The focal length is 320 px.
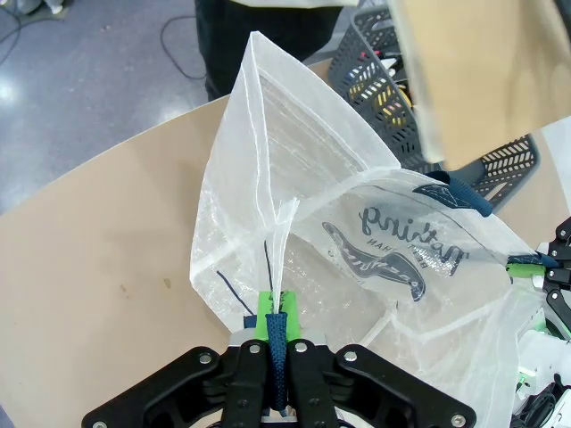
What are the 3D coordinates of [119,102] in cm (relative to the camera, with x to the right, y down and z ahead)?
(-71.8, -50.7, 121.9)

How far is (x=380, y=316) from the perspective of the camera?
0.414 metres

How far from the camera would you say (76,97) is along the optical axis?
1.183 metres

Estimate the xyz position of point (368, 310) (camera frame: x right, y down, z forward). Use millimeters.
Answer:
(111, 124, 413)

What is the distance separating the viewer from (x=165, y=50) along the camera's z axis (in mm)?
1278

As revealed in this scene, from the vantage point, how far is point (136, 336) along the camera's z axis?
14.18 inches

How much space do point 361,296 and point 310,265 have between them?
0.084 meters

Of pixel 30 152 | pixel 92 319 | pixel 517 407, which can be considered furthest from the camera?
pixel 30 152

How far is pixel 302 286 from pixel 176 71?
125.0cm

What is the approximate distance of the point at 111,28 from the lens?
48.82 inches

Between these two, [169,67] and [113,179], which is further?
[169,67]

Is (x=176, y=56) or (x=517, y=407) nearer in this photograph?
(x=517, y=407)

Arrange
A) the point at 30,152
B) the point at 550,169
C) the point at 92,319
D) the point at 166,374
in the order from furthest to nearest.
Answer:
the point at 30,152, the point at 550,169, the point at 92,319, the point at 166,374

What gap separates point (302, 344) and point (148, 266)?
319 millimetres

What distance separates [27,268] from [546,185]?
96.5 centimetres

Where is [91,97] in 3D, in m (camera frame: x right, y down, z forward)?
(-0.866, -0.541, 1.196)

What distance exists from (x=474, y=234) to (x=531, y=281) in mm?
68

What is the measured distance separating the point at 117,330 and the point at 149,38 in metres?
1.413

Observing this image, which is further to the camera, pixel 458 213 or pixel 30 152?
pixel 30 152

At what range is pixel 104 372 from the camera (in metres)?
0.344

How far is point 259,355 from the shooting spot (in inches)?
3.87

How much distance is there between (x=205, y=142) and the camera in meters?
0.402

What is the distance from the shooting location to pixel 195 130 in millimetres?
401
